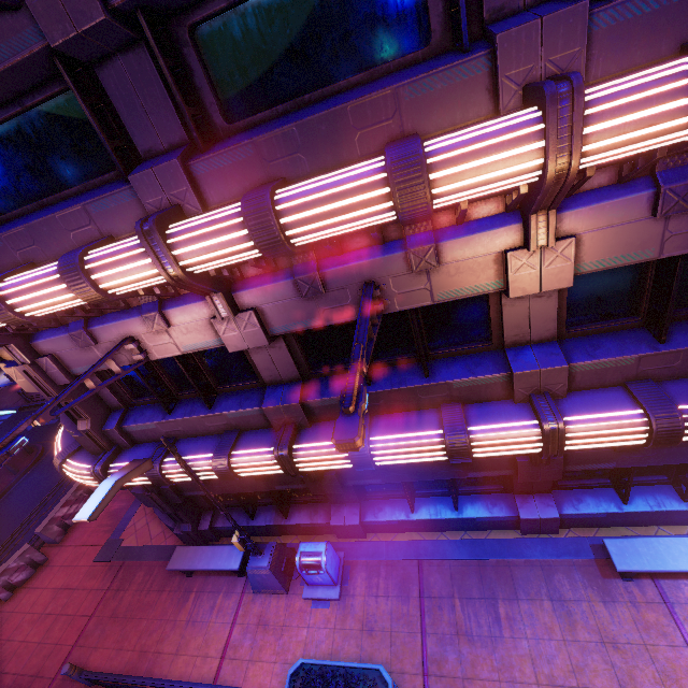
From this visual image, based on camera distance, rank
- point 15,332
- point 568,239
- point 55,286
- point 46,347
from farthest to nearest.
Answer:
point 46,347
point 15,332
point 55,286
point 568,239

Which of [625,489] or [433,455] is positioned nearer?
[433,455]

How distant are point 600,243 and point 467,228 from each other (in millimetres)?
1824

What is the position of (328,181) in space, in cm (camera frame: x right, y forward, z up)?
(-18, 407, 193)

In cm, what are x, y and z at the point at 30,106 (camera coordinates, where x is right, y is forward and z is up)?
(-481, 529, 364)

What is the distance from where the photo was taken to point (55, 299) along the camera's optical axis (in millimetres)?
5504

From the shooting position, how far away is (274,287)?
583 cm

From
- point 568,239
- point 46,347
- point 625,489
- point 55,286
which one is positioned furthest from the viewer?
point 625,489

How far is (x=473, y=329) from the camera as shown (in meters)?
6.62

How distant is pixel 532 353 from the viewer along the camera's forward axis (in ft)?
20.3

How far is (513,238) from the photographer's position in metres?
4.89

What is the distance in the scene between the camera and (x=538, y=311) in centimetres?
592

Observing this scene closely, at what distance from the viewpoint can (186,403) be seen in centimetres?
841

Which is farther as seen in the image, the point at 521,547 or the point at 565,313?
the point at 521,547

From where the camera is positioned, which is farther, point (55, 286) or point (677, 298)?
point (677, 298)

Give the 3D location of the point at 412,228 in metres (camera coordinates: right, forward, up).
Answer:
(1.01, 5.07, 1.70)

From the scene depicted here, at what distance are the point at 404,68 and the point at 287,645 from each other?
11.8m

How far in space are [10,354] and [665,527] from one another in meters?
15.1

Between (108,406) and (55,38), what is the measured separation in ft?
24.8

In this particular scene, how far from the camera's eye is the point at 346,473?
8.54m

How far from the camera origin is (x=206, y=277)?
17.8 ft

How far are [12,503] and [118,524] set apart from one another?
8.06m

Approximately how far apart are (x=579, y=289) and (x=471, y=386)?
2.47 meters
